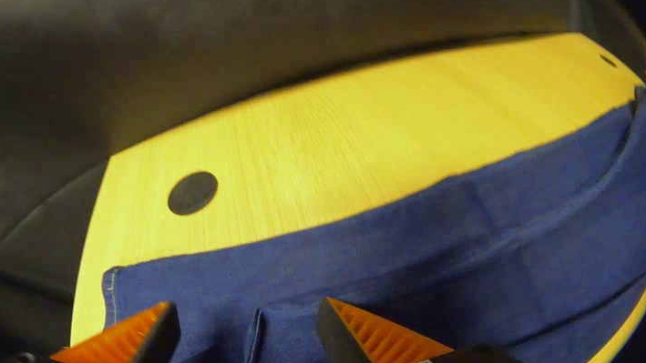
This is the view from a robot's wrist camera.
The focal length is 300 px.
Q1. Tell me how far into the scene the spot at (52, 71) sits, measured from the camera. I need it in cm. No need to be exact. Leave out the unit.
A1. 20

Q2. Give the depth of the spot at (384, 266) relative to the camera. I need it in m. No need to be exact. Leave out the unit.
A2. 0.17

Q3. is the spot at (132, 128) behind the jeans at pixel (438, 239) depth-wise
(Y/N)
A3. Y

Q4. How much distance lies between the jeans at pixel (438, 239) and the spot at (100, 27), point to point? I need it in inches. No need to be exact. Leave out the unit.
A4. 14

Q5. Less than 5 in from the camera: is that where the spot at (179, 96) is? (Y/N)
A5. N

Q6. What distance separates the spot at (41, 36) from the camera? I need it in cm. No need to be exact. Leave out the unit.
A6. 16

